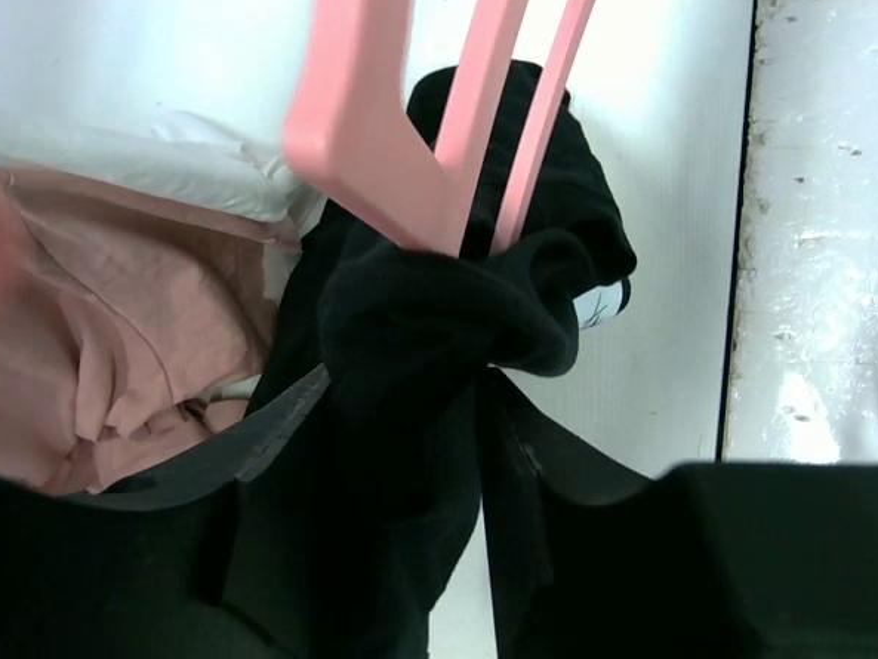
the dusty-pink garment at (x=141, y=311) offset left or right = left 18.6cm
